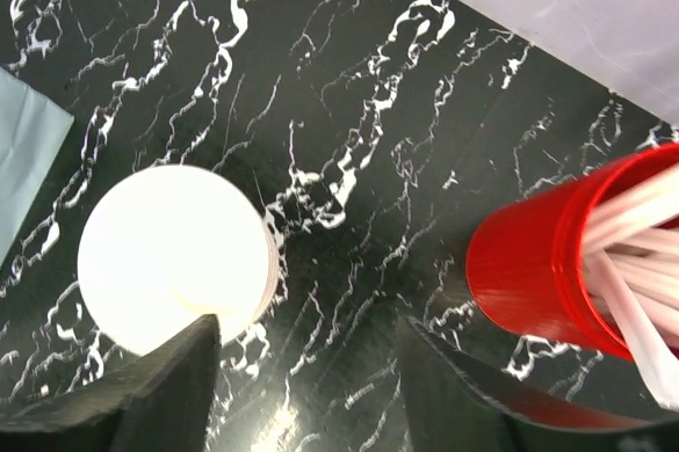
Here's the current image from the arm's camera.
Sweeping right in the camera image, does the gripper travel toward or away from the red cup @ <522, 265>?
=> toward
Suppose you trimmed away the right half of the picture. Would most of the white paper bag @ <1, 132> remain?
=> yes
